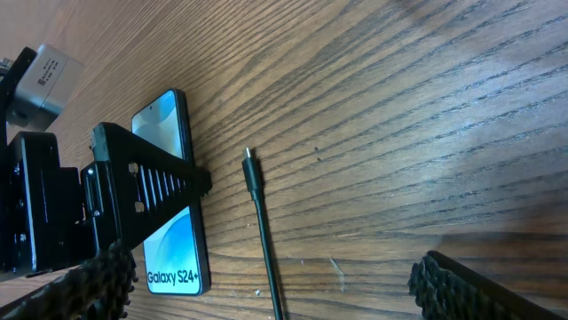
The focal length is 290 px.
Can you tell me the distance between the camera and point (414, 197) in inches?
5.02

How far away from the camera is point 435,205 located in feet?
0.402

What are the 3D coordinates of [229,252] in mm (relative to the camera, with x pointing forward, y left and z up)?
(195, 35, -63)

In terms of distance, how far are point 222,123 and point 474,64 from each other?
150 millimetres

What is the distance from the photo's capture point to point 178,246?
0.214 meters

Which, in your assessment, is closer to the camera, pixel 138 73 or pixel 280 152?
pixel 280 152

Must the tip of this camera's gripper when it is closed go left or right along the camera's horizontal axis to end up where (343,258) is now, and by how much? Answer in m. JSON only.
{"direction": "right", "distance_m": 0.032}

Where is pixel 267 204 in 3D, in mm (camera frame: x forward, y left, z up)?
(177, 8, -28)

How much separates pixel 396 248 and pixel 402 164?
0.038 m

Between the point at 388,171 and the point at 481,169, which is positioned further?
the point at 388,171

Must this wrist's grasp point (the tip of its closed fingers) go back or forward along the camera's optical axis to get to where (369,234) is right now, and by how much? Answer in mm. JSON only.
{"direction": "forward", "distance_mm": 44}

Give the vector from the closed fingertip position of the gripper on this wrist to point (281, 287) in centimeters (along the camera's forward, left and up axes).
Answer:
(7.3, 0.0, -4.1)

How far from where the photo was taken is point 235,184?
19.4 cm

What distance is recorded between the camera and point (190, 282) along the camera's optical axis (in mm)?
206

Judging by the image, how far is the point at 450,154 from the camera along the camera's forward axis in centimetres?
12.0

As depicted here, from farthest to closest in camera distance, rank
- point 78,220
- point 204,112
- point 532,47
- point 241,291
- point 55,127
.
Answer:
1. point 55,127
2. point 204,112
3. point 241,291
4. point 78,220
5. point 532,47

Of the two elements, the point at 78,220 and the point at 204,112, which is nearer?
the point at 78,220

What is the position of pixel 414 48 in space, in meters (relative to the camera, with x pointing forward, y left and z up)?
(0.130, -0.061, 0.050)

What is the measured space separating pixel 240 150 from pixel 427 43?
12.3 cm

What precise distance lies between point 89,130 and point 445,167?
1.240 feet

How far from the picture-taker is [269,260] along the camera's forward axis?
0.169m

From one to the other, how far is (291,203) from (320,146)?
3.7cm

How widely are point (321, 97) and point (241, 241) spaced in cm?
10.5

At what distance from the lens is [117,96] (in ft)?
0.997

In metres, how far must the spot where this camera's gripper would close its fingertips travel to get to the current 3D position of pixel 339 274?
0.065

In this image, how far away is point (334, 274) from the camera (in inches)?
5.87

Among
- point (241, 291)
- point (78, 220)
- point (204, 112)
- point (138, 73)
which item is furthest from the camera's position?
point (138, 73)
